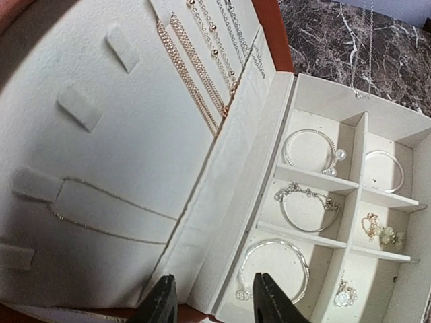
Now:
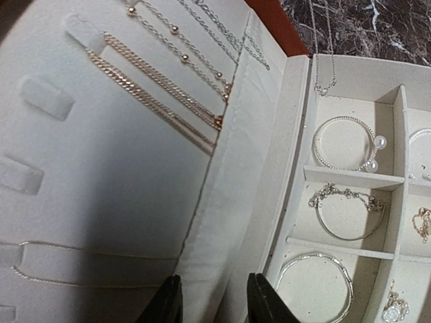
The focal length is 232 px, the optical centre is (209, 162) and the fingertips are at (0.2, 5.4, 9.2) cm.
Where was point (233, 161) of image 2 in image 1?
[231, 144]
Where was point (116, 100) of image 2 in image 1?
[166, 70]
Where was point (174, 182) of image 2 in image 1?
[188, 150]
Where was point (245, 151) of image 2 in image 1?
[239, 139]
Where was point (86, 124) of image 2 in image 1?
[143, 82]
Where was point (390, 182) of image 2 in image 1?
[346, 186]
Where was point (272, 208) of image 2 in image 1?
[251, 191]
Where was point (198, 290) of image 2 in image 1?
[188, 253]
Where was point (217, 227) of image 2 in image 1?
[212, 198]
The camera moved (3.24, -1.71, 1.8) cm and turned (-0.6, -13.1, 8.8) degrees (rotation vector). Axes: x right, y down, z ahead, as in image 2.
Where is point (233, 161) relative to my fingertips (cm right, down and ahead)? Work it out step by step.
In image 1: (231, 144)
Lens distortion: small
Corrected for the turn = (231, 144) rotated by (0.6, 13.1, -8.8) degrees = (283, 133)
Disparity in x = 283 - 233 = 50 px
Pixels from centre = 283 - 209 = 74 px
Depth = (focal length * move right - pixels from centre * move ahead) / disparity = (232 * 3.24 - 74 * 1.8) / 50 = (751.68 - 133.2) / 50 = 618.48 / 50 = 12.4 cm
Right of the camera = (x - centre x) * depth / focal length = (233 - 209) * 12.4 / 232 = 1.3 cm
Down from the camera = (y - centre y) * depth / focal length = (161 - 162) * 12.4 / 232 = -0.1 cm
From the fingertips = (right, down, depth) - fingertips = (1.3, -0.1, 12.4) - (0.2, 5.4, 9.2) = (1.1, -5.5, 3.2) cm
Between the fingers? no
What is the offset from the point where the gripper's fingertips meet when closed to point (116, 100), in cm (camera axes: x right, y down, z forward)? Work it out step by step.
In image 1: (166, 70)
Lens distortion: significant, but it mostly cancels in the depth
Corrected for the turn = (166, 70) rotated by (0.6, 13.1, -8.8) degrees = (206, 73)
Disparity in x = 206 - 116 = 90 px
Pixels from centre = 206 - 209 = -3 px
Depth = (focal length * move right - pixels from centre * move ahead) / disparity = (232 * 3.24 - (-3) * 1.8) / 90 = (751.68 - (-5.4)) / 90 = 757.08 / 90 = 8.4 cm
Right of the camera ≈ -3.7 cm
Down from the camera ≈ -2.4 cm
From the fingertips = (right, down, depth) - fingertips = (-3.7, -2.4, 8.4) - (0.2, 5.4, 9.2) = (-3.9, -7.8, -0.8) cm
Between the fingers? no
